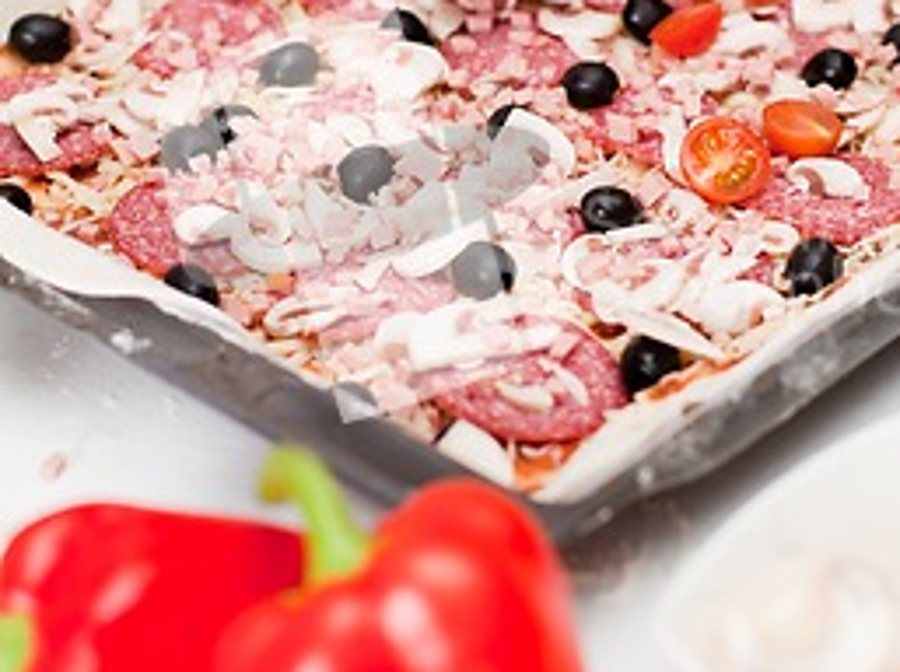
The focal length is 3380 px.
Prompt: What's the depth to the red bell pepper at (400,663)?
A) 37.6 centimetres
B) 75.9 centimetres
C) 18.6 centimetres
D) 9.2 centimetres
Response: B

